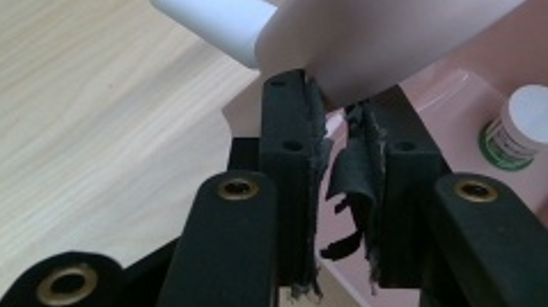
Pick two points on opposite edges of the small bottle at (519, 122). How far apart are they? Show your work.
True size: about 3.5 cm
Edges: (502, 105), (544, 147)
Apparent size = sqrt((544 - 502)^2 + (147 - 105)^2) = 59 px
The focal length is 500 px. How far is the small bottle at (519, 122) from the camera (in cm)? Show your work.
Depth = focal length * true size / apparent size = 500 * 3.5 / 59 = 29.7 cm
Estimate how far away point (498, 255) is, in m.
0.060
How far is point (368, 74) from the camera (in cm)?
9.5
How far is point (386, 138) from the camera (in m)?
0.082
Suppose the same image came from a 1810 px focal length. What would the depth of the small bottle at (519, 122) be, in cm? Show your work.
Depth = focal length * true size / apparent size = 1810 * 3.5 / 59 = 107.4 cm
